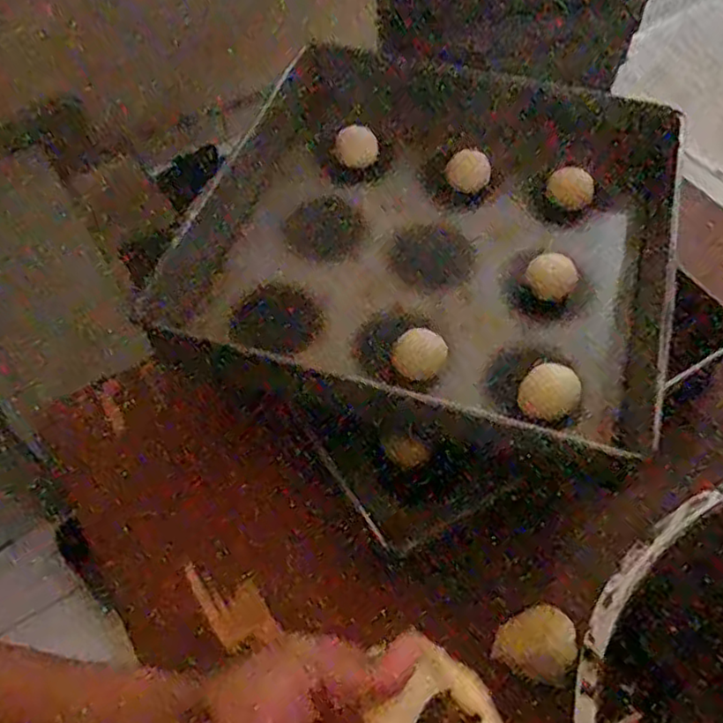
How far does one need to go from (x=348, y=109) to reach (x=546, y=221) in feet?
0.774

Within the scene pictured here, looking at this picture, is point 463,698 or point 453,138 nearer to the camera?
point 463,698

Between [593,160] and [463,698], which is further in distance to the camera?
[593,160]

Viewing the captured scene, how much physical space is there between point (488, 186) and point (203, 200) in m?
0.301

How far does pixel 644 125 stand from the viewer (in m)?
0.676

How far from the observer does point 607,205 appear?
68.9 cm

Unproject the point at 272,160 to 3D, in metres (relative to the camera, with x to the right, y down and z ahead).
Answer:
(-0.091, -0.203, 0.667)

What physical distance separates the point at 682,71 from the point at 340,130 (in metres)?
2.155

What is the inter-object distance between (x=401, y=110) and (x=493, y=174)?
0.387 ft

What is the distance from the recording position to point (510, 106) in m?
0.694

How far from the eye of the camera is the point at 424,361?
22.89 inches

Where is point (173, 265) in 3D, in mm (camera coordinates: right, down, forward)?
(-166, -84, 582)

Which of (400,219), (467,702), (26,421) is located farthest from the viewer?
(400,219)

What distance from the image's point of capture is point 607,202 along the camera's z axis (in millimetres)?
690

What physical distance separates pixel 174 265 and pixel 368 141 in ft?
0.853

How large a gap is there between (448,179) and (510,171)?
6.6cm

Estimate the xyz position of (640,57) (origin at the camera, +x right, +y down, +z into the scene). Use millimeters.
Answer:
(1017, -1107, 2402)

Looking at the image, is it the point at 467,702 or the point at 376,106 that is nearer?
the point at 467,702

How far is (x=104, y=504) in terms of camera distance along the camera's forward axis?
1.527 ft

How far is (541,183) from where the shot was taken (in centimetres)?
69.2

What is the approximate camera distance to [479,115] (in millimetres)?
696

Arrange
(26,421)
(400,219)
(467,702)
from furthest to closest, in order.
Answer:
(400,219), (26,421), (467,702)

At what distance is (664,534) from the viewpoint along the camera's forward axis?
17.57 inches
